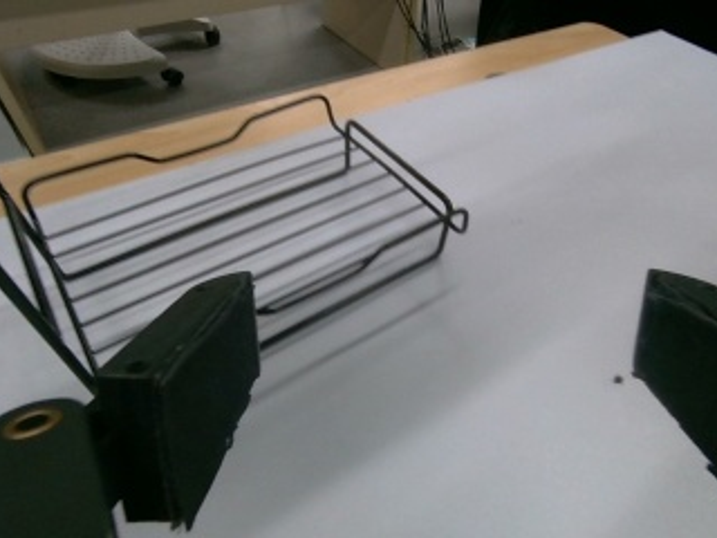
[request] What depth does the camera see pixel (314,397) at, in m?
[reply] 0.243 m
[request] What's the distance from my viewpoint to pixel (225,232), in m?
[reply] 0.323 m
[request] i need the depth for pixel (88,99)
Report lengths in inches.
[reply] 63.6 in
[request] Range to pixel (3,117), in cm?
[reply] 119.5 cm
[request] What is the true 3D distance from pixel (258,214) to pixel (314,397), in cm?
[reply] 14.4 cm
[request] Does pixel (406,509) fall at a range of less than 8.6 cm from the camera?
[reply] no
